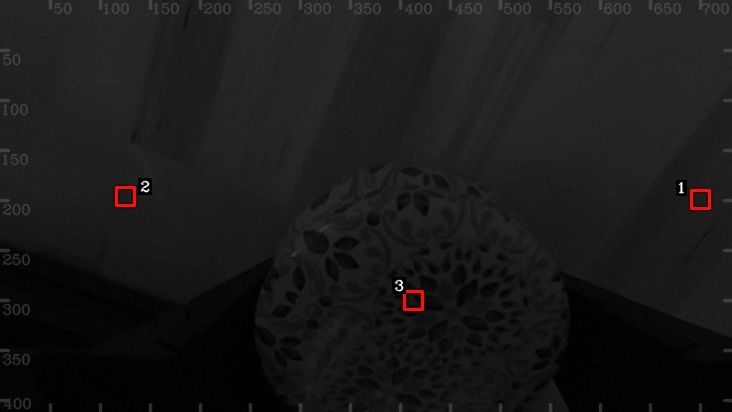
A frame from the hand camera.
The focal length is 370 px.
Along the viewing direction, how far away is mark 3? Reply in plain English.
I'd estimate 7.0 cm.

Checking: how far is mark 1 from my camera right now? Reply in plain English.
Looks like 12.4 cm.

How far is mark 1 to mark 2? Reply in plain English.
They're about 18.3 cm apart.

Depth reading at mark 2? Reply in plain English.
Looks like 10.6 cm.

